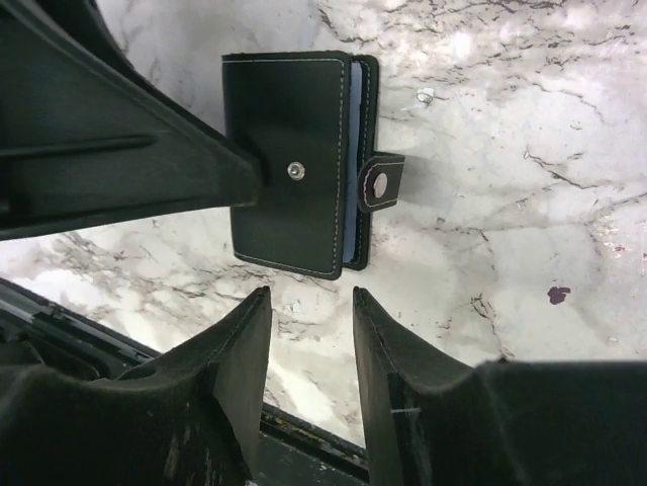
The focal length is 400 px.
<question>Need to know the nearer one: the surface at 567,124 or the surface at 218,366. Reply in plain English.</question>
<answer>Comparing the surface at 567,124 and the surface at 218,366, the smaller distance from the camera belongs to the surface at 218,366.</answer>
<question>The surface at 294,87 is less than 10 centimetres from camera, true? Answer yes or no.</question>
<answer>No</answer>
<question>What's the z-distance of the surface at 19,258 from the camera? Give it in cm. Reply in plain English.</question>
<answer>The distance from the camera to the surface at 19,258 is 37.2 centimetres.</answer>
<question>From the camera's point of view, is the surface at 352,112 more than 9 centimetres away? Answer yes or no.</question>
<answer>Yes</answer>
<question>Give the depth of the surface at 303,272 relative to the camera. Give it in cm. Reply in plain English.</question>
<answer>The depth of the surface at 303,272 is 20.6 centimetres.</answer>
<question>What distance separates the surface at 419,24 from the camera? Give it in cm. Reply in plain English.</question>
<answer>In camera coordinates, the surface at 419,24 has a depth of 16.5 centimetres.</answer>
